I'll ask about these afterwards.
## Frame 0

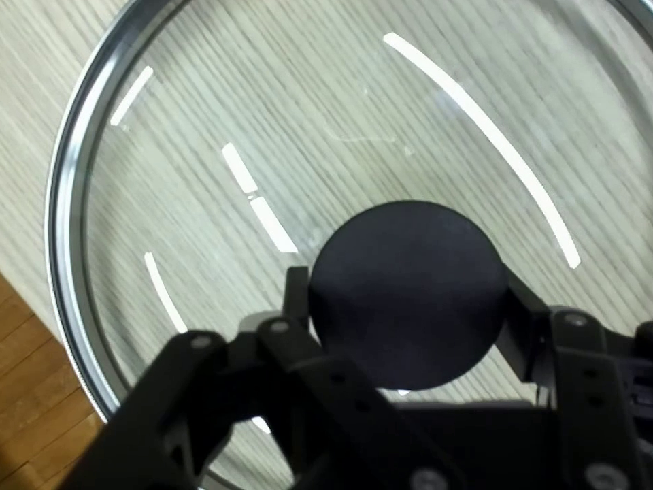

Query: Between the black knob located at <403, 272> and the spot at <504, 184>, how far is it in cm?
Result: 9.7 cm.
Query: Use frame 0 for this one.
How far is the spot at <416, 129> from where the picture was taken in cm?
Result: 21.6 cm.
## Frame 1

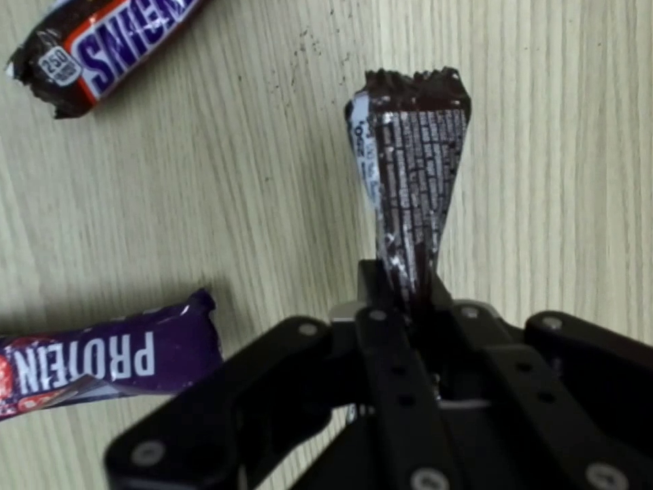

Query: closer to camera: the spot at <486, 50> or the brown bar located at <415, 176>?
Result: The brown bar located at <415, 176>.
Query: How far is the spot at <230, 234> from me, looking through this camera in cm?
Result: 21.7 cm.
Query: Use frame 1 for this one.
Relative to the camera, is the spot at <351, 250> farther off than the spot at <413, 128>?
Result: Yes.
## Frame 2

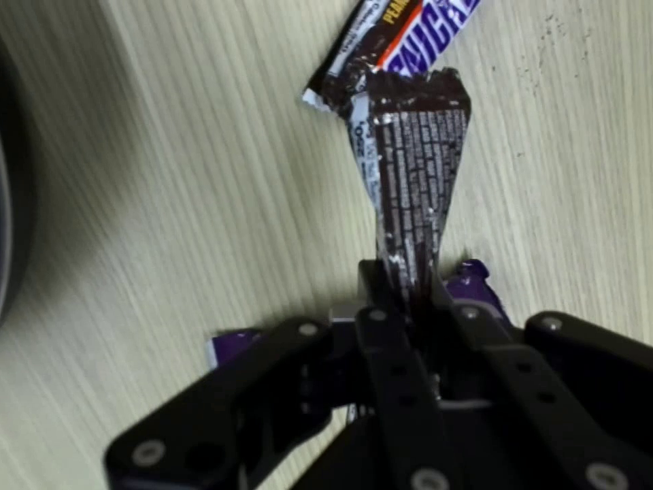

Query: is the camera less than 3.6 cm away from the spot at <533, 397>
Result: No.
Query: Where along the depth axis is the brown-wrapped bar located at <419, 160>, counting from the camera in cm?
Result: 13.3 cm.
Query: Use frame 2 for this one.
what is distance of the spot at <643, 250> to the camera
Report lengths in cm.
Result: 26.5 cm.
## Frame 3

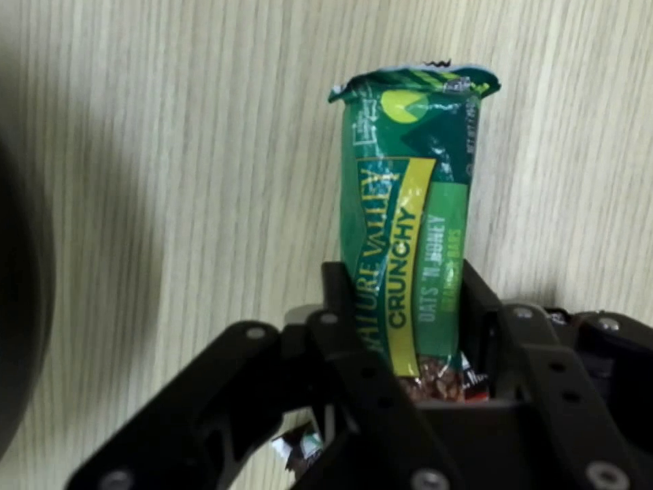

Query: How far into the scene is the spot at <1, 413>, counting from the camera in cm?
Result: 17.0 cm.
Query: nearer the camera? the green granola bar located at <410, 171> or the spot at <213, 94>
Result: The green granola bar located at <410, 171>.
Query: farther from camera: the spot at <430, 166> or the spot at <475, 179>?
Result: The spot at <475, 179>.
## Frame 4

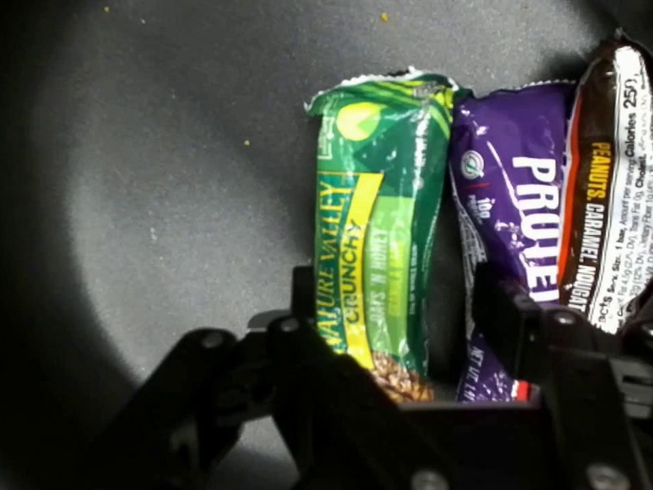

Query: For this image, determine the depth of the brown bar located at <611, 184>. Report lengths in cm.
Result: 15.9 cm.
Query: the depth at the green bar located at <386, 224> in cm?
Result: 14.7 cm.
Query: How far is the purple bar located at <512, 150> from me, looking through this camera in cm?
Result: 15.8 cm.
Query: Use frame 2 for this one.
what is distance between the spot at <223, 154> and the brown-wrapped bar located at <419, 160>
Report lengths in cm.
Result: 12.2 cm.
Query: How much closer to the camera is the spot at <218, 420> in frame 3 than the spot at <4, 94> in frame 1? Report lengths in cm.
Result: 9.7 cm.
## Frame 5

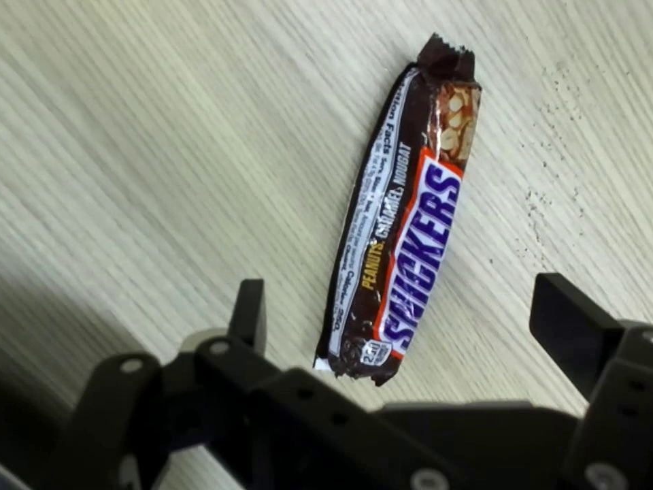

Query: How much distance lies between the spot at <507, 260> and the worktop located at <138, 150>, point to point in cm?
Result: 16.4 cm.
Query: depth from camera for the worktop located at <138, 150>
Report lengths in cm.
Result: 20.2 cm.
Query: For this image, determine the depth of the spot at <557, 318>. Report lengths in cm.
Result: 14.5 cm.
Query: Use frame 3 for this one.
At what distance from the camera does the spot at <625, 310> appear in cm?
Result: 21.1 cm.
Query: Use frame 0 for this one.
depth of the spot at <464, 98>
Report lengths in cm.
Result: 21.4 cm.
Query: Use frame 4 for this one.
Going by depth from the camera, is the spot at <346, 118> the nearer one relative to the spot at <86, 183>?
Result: Yes.
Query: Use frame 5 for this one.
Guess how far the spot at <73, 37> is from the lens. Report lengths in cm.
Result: 19.1 cm.
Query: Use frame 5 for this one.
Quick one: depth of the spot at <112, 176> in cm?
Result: 20.4 cm.
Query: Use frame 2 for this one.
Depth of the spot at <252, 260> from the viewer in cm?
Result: 24.6 cm.
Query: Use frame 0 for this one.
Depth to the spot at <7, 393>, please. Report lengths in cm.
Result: 102.0 cm.
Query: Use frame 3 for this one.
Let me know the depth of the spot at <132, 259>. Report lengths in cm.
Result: 21.3 cm.
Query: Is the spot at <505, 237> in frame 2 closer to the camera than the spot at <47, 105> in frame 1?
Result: No.
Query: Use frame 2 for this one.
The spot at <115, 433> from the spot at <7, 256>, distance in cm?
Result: 13.9 cm.
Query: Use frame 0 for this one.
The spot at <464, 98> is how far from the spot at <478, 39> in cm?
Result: 2.4 cm.
